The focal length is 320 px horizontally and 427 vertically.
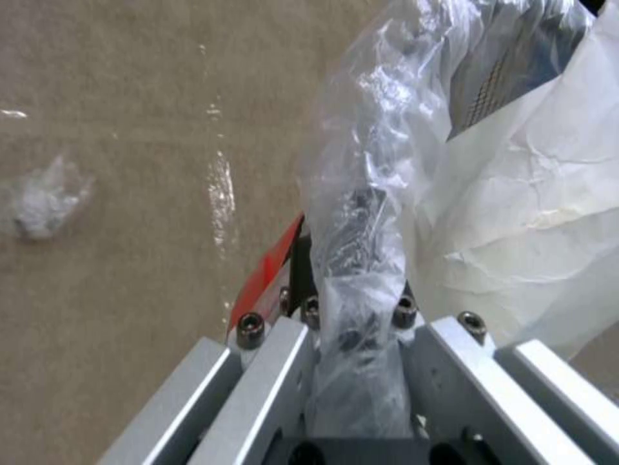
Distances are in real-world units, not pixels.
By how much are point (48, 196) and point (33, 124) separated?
0.12 meters

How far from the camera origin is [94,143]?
0.47 meters

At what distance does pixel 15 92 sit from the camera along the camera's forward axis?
0.45m

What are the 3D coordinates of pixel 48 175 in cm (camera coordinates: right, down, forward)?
(-33.1, -5.4, 39.8)

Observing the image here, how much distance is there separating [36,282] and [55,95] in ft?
0.73

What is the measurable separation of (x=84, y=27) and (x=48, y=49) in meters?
0.07

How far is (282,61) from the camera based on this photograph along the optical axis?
71.2 centimetres

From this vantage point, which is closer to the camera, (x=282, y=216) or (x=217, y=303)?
(x=217, y=303)

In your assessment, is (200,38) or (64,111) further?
(200,38)

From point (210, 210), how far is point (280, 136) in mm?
195

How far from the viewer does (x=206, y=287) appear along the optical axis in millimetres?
474

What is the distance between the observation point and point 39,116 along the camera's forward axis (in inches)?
17.87

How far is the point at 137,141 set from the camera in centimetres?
50.3

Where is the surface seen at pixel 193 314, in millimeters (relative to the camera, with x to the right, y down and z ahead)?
(-166, 89, 454)

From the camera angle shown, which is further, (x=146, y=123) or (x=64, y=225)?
(x=146, y=123)

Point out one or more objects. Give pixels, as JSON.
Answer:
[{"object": "crinkled clear liner", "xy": [361, 213]}]

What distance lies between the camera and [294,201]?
1.967ft

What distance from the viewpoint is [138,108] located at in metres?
0.52
